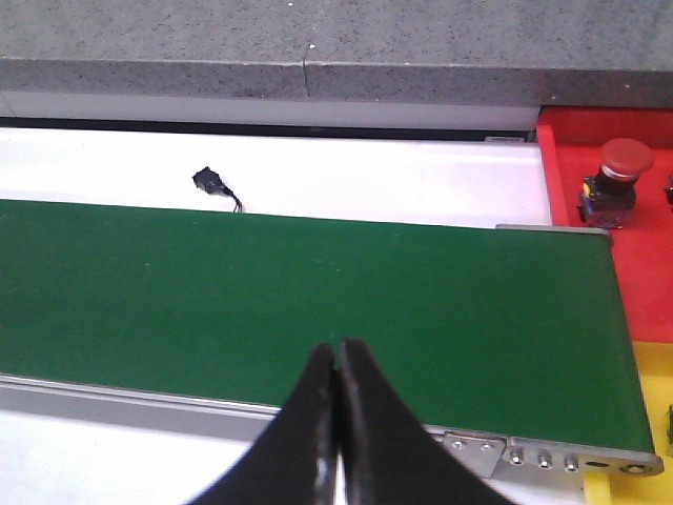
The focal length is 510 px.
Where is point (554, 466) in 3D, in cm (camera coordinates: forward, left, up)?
(28.6, -11.8, -12.4)

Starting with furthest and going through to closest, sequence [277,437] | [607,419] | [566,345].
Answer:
[566,345] → [607,419] → [277,437]

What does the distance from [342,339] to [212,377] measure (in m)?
0.08

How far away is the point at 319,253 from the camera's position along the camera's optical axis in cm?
36.8

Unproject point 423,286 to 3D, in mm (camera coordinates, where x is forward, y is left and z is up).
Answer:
(343, -55, -30)

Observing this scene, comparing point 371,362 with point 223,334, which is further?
point 223,334

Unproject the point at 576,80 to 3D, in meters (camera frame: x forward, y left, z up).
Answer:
(0.445, -0.202, 0.138)

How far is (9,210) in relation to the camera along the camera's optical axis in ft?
1.37

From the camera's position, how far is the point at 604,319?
0.32m

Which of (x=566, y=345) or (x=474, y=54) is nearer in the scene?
(x=566, y=345)

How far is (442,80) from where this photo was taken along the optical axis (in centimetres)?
46.7

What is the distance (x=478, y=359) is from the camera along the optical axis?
0.31 m

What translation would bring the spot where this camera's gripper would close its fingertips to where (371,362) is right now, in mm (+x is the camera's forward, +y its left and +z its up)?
(-15, -5, 8)

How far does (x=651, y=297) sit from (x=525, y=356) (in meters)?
0.16

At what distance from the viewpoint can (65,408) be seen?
0.36 m

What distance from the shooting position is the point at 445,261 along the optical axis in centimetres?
35.4

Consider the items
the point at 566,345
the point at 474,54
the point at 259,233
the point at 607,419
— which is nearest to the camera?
the point at 607,419

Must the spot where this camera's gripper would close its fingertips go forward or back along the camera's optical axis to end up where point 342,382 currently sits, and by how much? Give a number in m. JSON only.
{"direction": "back", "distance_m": 0.024}

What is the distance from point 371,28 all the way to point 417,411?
14.55 inches

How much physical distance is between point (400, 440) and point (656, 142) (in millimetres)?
517

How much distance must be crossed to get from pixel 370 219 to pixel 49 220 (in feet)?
0.87

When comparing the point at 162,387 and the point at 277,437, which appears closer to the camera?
the point at 277,437

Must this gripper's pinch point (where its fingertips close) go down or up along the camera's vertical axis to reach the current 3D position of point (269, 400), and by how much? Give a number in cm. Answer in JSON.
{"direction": "down", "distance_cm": 6.2}

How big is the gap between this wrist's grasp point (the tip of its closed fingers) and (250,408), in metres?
0.21

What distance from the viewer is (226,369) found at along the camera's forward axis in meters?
0.32

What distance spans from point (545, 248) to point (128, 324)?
0.935 feet

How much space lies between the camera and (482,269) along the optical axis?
34.7 cm
